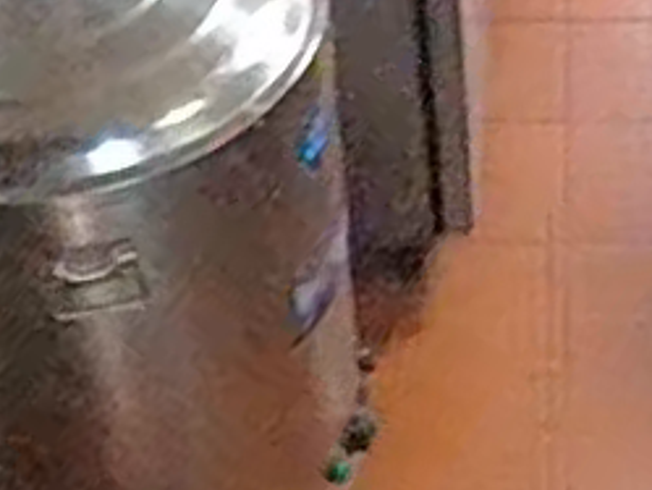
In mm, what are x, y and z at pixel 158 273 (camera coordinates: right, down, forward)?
(-153, 26, 1405)

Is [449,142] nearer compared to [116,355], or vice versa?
[116,355]

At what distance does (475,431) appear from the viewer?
194.6 cm

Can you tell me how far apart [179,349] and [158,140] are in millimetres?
239

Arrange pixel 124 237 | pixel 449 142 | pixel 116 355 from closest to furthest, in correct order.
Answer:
pixel 124 237 < pixel 116 355 < pixel 449 142

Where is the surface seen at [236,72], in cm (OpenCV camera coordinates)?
(-8.3, -16.4, 141.9)

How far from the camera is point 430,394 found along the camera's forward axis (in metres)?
1.932

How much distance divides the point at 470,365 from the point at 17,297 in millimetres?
736

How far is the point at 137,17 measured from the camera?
1.418 m

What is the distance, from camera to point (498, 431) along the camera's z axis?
1.974m

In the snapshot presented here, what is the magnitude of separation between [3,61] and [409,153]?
28.37 inches

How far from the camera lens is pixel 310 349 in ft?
5.251

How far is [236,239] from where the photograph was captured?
1490 millimetres

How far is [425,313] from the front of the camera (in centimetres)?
197.0

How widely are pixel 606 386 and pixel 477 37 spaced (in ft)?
2.058

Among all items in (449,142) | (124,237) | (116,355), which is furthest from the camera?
(449,142)

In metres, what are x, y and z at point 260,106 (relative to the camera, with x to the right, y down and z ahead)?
(-0.060, -0.130, 1.396)

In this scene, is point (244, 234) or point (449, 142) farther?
point (449, 142)

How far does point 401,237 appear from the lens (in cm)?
195.9

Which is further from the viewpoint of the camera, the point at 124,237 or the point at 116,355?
the point at 116,355

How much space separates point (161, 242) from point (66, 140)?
0.131 meters

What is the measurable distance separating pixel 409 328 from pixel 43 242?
2.247 feet

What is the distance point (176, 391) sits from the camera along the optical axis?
5.130 feet
